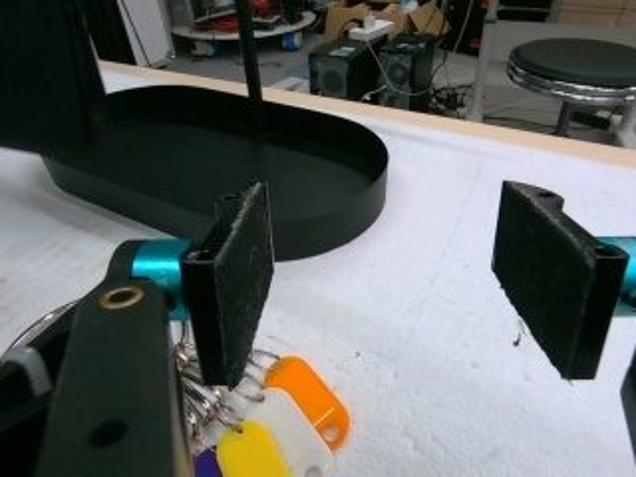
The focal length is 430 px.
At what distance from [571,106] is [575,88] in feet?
0.528

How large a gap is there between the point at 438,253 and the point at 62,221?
0.843 feet

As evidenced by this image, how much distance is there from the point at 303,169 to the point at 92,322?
0.290 metres

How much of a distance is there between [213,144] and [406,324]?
255 millimetres

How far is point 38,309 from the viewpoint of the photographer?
0.248 meters

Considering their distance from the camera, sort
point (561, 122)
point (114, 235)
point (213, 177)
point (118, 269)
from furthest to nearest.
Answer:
point (561, 122), point (213, 177), point (114, 235), point (118, 269)

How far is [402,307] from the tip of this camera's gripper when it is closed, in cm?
12.7

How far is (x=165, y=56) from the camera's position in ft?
8.493

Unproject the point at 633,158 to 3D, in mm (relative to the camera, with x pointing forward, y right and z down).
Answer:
(370, 286, -73)

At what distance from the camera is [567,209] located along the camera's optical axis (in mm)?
291

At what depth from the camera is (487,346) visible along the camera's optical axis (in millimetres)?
207

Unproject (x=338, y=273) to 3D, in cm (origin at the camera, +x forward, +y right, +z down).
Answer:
(25.5, 1.3, 2.0)

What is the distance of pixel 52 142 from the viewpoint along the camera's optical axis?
220 mm

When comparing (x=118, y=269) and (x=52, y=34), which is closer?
(x=118, y=269)

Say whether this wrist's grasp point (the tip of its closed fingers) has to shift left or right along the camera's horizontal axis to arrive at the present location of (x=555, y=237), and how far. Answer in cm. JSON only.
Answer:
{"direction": "right", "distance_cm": 2.9}

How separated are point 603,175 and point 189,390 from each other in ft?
1.081

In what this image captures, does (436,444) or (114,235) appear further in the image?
(114,235)

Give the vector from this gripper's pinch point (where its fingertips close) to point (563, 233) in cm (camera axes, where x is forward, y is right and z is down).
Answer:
(-3.4, 2.9, -0.7)

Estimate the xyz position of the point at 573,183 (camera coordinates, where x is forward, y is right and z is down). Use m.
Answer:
(0.315, 0.195, -0.042)

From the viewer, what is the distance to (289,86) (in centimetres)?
191.0

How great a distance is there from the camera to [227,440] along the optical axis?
0.562ft

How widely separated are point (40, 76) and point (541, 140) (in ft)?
1.283

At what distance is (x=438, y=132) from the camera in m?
0.390

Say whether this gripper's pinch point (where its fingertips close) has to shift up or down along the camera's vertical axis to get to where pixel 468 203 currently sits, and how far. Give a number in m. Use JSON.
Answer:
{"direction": "up", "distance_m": 0.031}

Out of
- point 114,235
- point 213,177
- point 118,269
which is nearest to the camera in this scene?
point 118,269

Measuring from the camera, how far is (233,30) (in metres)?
2.765

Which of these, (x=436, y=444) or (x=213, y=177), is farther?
(x=213, y=177)
